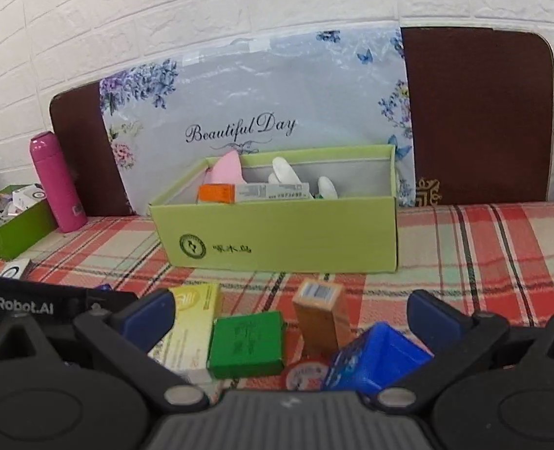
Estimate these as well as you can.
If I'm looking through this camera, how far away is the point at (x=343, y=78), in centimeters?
42.7
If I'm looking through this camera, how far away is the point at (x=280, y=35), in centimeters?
43.5
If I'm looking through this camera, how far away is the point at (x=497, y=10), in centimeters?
34.3
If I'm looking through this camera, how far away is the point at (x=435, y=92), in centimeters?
40.4
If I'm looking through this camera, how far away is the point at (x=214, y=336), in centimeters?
30.1
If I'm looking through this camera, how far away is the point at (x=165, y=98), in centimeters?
50.4
